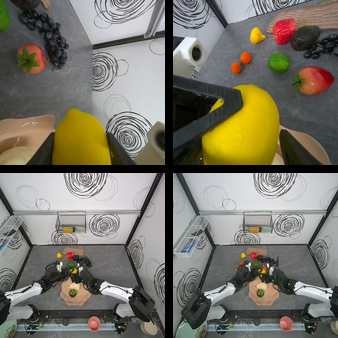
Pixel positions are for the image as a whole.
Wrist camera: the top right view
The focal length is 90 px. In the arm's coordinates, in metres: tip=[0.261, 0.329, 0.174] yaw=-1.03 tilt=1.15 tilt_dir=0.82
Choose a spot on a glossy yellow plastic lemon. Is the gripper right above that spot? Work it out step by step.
Glossy yellow plastic lemon: pixel (243, 128)
Where the gripper would land: (243, 134)
Offset right in the image ≈ 0.018 m
Offset up in the image ≈ -0.001 m
Image right, in the arm's axes = (cos(yaw), sin(yaw)) = (cos(-1.03), sin(-1.03)) = (0.515, -0.857)
Image up, in the arm's axes = (-sin(yaw), cos(yaw)) = (0.857, 0.515)
Move = offset right * image right + offset up * image up = 0.018 * (0.515, -0.857) + (-0.001) * (0.857, 0.515) = (0.008, -0.016) m
New position = tip + move = (0.261, 0.329) + (0.008, -0.016) = (0.269, 0.313) m
Distance to move = sqrt(0.008^2 + (-0.016)^2) = 0.018 m
Lined up (within 0.02 m)? 0.018 < 0.02, so yes
